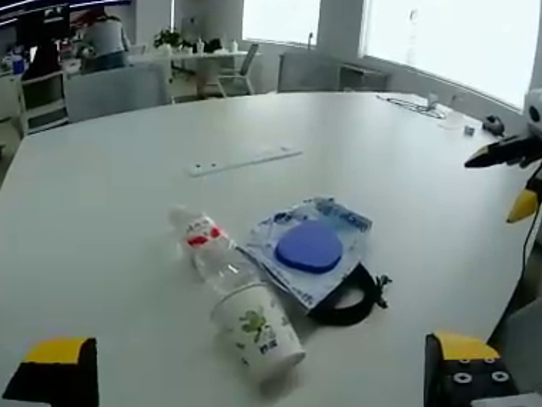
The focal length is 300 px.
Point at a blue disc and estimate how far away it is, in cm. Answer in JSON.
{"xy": [311, 247], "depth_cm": 37.9}
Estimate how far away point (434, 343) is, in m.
0.09
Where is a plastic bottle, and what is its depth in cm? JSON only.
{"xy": [221, 264], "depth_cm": 34.3}
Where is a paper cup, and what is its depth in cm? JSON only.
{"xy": [254, 322], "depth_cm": 25.9}
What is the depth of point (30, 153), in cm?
68.8
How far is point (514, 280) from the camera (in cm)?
37.5
